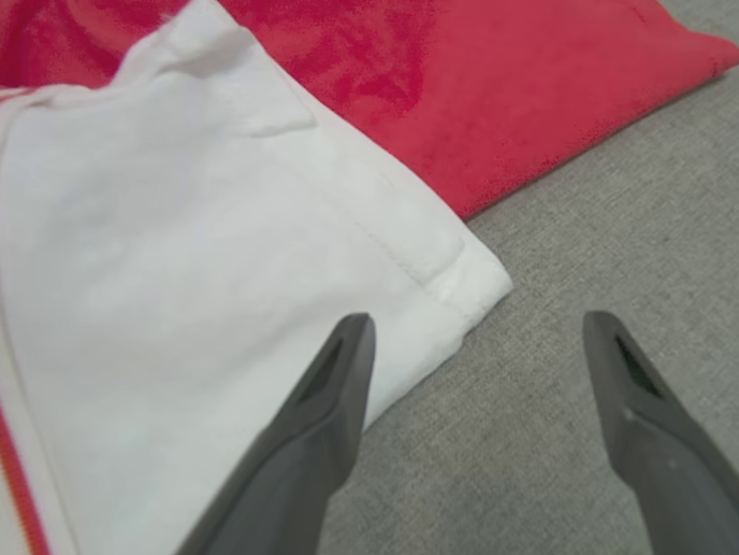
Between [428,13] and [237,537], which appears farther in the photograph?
[428,13]

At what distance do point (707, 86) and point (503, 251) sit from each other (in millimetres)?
120

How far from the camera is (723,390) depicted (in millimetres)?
133

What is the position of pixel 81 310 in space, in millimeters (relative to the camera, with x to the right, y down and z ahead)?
(-58, 7, 123)

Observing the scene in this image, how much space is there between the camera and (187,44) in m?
0.15

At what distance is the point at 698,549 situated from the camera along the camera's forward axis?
5.4 centimetres

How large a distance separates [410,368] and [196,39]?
0.10 metres

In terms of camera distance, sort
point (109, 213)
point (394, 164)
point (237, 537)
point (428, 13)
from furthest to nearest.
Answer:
point (428, 13), point (394, 164), point (109, 213), point (237, 537)

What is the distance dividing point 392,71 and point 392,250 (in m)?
0.07

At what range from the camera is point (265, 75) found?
154 mm

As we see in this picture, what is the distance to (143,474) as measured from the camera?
121mm

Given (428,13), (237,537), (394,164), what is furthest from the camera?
(428,13)

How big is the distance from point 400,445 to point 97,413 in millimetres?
65

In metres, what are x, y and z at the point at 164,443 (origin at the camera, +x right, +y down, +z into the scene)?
(-0.043, 0.036, 0.123)

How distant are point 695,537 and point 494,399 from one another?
0.08m

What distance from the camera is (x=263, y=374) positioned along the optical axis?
129 mm

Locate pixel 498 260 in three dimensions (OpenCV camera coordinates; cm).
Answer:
(3.8, -0.5, 15.2)

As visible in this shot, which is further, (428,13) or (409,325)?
(428,13)

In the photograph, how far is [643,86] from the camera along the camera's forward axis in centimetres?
17.5

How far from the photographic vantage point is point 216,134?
0.474 feet

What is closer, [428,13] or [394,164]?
[394,164]

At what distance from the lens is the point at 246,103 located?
0.492ft

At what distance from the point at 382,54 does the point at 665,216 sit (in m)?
0.11
